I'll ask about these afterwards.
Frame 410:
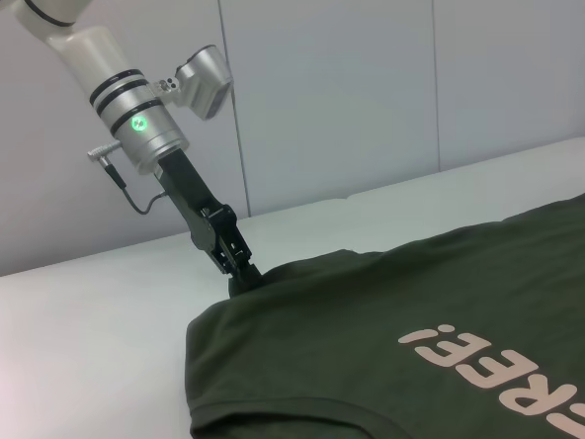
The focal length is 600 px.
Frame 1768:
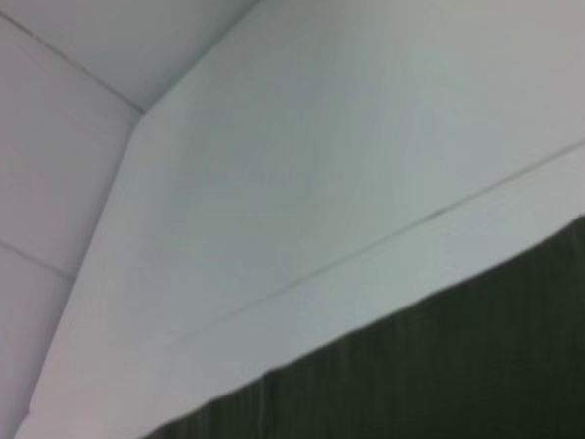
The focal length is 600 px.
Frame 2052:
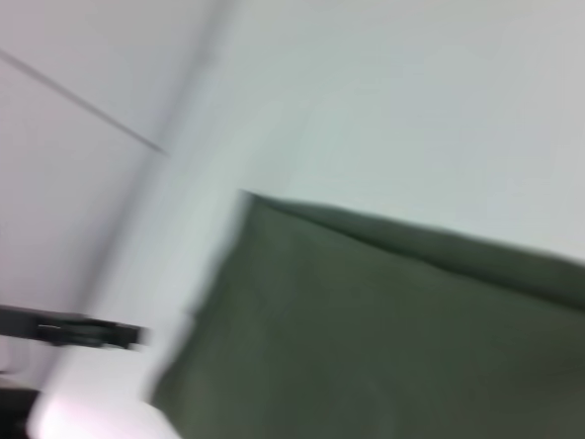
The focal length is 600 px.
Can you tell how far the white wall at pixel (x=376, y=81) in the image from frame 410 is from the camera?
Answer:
103.3 cm
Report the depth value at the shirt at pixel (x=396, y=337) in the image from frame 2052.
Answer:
41.2 cm
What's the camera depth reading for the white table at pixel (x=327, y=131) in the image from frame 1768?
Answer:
57.2 cm
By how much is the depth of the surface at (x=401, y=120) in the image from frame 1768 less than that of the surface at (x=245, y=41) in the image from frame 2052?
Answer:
33.8 cm
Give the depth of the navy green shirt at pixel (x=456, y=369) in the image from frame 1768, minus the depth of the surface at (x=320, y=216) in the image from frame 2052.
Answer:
-21.7 cm
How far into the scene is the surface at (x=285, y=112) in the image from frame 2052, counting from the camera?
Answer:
66.6 cm
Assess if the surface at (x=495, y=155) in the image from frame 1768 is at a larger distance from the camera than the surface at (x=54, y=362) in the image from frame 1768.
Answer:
nope
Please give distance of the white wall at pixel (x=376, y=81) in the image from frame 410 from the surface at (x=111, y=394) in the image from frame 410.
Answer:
73.1 cm
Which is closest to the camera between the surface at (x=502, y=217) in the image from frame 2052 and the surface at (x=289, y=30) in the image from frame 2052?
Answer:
the surface at (x=502, y=217) in the image from frame 2052
